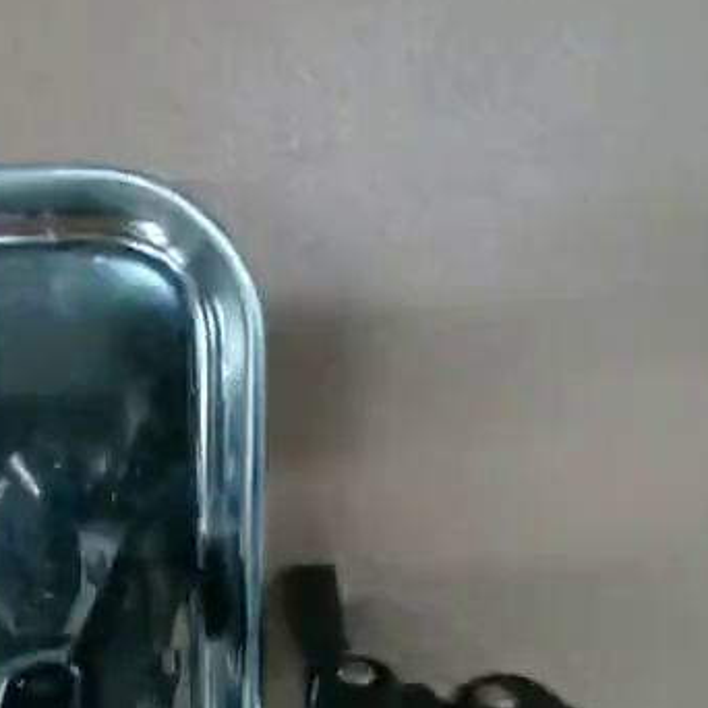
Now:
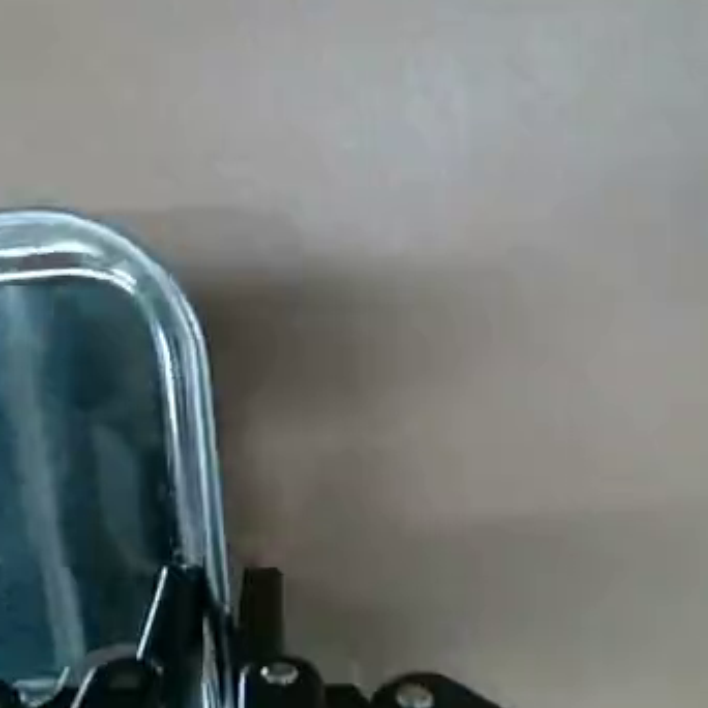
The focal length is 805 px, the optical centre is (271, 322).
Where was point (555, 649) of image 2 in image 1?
[497, 603]
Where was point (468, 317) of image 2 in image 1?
[411, 232]
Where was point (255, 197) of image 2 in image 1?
[184, 92]
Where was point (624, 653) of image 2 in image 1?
[570, 608]
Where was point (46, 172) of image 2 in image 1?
out of view
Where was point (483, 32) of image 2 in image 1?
out of view
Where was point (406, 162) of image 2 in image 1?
[349, 61]
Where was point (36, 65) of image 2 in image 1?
out of view
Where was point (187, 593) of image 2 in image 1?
on the gripper
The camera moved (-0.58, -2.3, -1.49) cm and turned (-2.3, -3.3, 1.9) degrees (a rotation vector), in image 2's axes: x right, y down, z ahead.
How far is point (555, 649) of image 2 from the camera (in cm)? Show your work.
Same point in image 1: (497, 603)
Lens distortion: small
Without the rotation = (497, 603) rotated by (2.3, 3.3, -1.9) degrees = (553, 564)
Shift in y = 564 - 649 = -85 px
Pixels from centre = 564 - 322 = 242 px
Depth = (focal length * move down - pixels from centre * move ahead) / shift = (805 * (-2.3) - 242 * (-1.49)) / (-85) = (-1851.5 - (-360.58)) / (-85) = -1490.92 / (-85) = 17.5 cm
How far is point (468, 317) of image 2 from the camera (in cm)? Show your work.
Same point in image 1: (411, 232)
Lens distortion: small
Without the rotation = (411, 232) rotated by (2.3, 3.3, -1.9) degrees = (457, 192)
Shift in y = 192 - 317 = -125 px
Pixels from centre = 192 - 322 = -130 px
Depth = (focal length * move down - pixels from centre * move ahead) / shift = (805 * (-2.3) - (-130) * (-1.49)) / (-125) = (-1851.5 - 193.7) / (-125) = -2045.2 / (-125) = 16.4 cm
